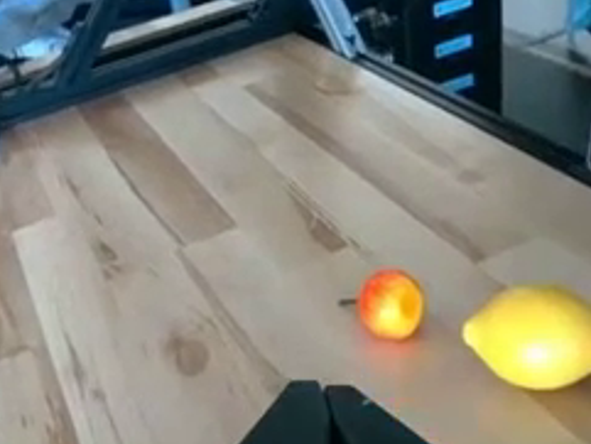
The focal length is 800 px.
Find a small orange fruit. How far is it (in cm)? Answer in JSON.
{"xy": [393, 293], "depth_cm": 37.4}
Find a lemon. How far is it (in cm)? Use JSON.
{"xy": [540, 337], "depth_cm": 32.0}
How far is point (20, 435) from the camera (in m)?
0.38
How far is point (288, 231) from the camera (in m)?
0.48
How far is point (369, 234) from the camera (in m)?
0.47
